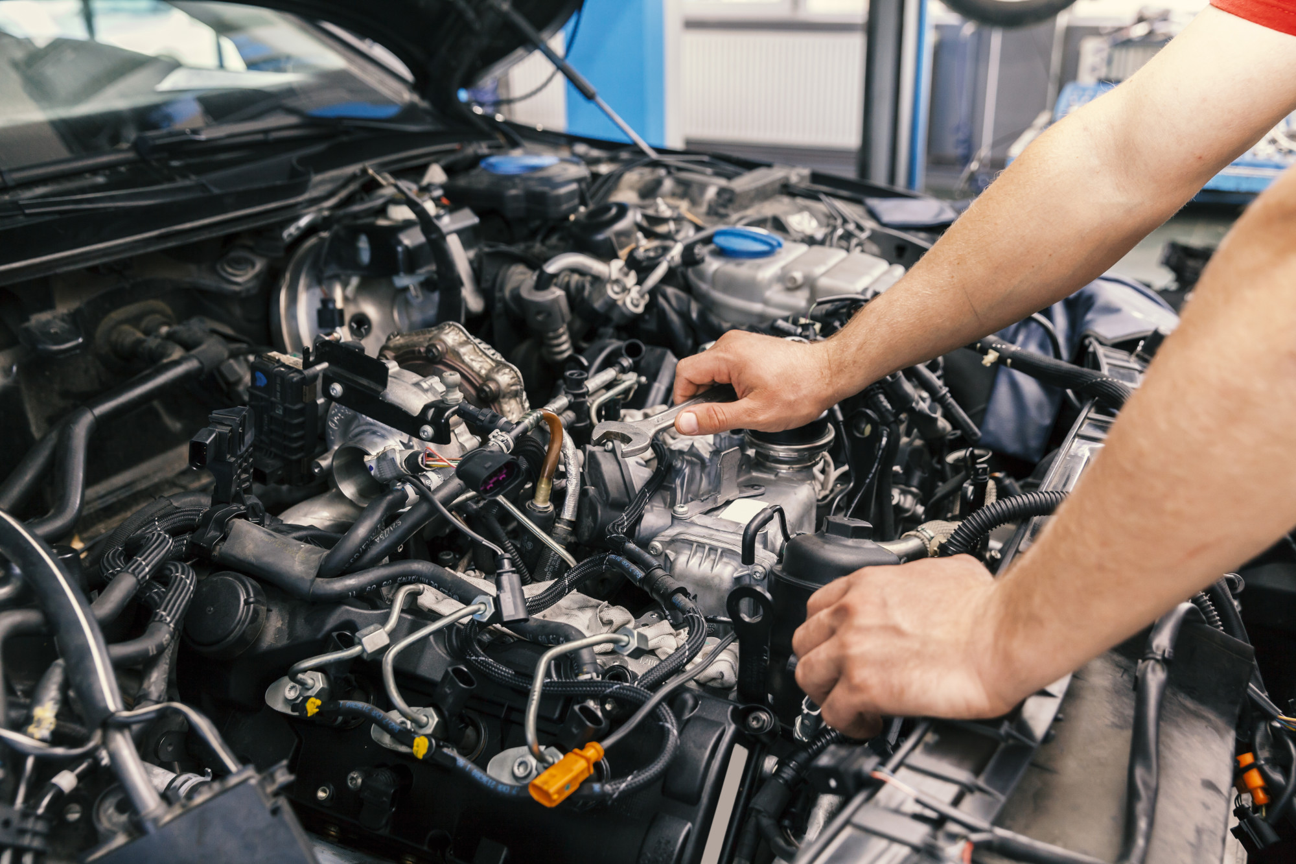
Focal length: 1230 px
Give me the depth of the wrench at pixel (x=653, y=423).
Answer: 943mm
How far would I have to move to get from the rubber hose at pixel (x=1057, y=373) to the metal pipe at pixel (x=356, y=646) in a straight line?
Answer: 584mm
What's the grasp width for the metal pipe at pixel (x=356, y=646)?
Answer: 7mm
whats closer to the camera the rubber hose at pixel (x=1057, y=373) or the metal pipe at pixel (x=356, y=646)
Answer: the metal pipe
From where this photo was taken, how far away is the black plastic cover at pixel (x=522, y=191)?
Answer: 1230mm
